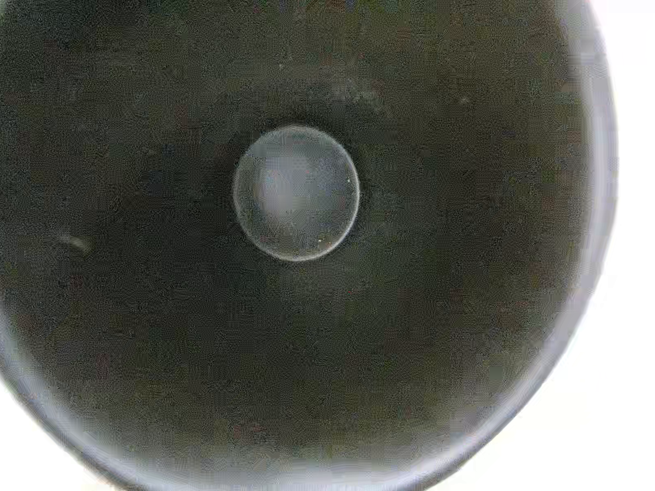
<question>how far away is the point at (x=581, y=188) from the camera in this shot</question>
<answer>4.6 centimeters</answer>
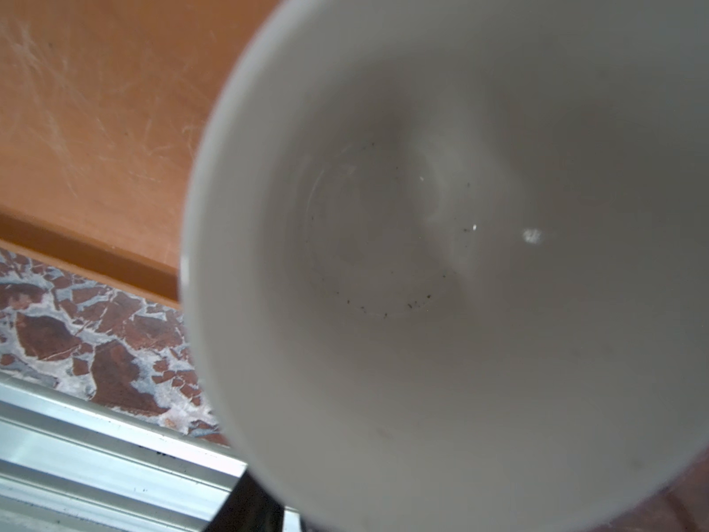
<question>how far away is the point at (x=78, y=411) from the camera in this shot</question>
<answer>13.5 centimeters</answer>
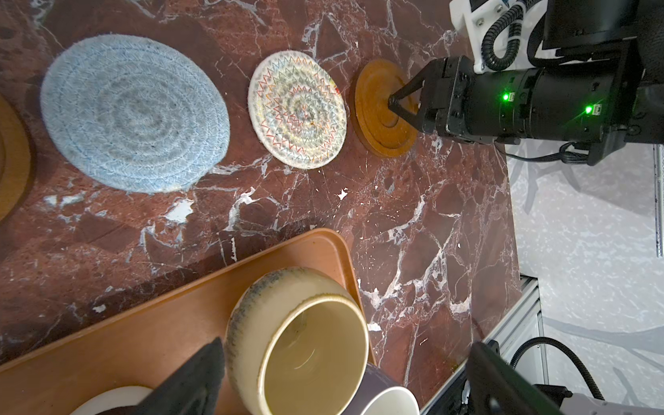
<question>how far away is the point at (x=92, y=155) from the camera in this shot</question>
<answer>18.5 centimeters</answer>
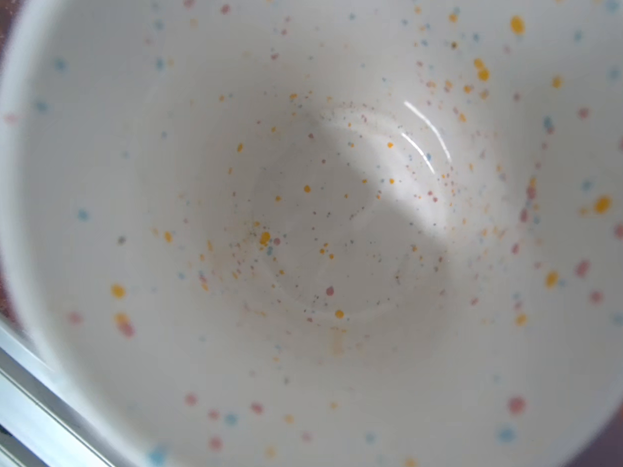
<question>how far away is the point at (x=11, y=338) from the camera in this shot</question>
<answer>21.2 centimeters</answer>
